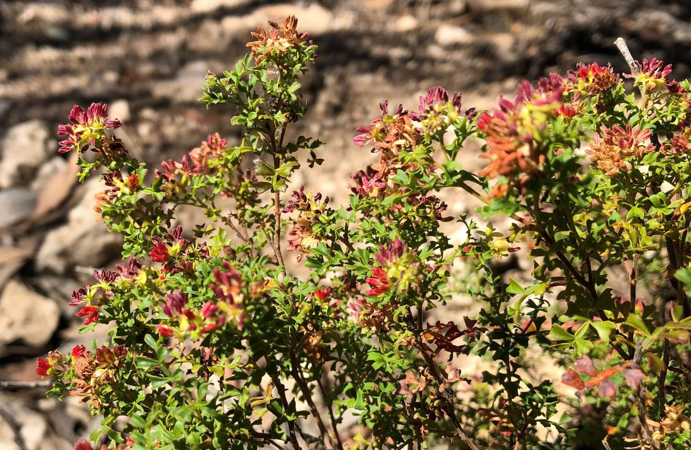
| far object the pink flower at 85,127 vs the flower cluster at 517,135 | The pink flower |
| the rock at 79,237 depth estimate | 555 mm |
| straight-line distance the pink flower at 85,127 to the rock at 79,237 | 293 mm |
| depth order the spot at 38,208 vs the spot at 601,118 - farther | The spot at 38,208 |
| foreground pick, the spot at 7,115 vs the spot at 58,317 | The spot at 58,317 |
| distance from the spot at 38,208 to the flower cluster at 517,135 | 478 mm |
